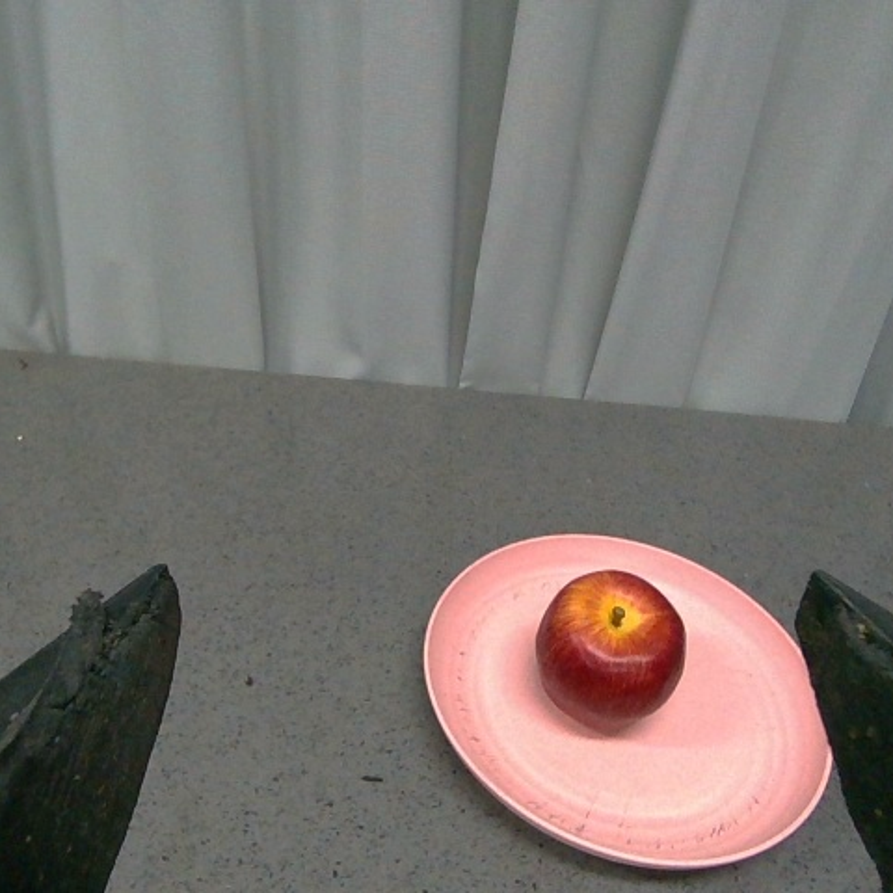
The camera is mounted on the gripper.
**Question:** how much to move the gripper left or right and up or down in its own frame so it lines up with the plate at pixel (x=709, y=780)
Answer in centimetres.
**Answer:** Go 14.6 centimetres right and 27.5 centimetres down.

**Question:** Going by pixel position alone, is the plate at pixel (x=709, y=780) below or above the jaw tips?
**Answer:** In the photo, the plate at pixel (x=709, y=780) is below the jaw tips.

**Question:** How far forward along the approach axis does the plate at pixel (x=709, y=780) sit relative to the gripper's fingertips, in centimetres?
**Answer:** Still 17.3 centimetres.

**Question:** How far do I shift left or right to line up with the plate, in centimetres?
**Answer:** Close to 14.6 centimetres right.

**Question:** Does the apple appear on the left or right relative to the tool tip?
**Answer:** That's right.

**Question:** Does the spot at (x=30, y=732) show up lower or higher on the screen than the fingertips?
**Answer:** The spot at (x=30, y=732) is lower in the shot.

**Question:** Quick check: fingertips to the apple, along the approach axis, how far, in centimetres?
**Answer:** The apple is 20.3 centimetres ahead.

